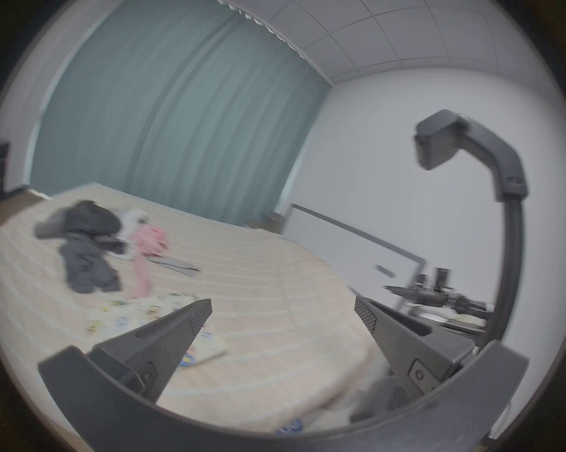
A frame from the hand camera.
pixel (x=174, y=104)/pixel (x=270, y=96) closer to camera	pixel (x=174, y=104)
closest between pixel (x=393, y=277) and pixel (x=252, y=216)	pixel (x=393, y=277)
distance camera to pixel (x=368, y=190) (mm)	1152
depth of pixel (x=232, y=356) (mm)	295
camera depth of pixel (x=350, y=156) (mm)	1375
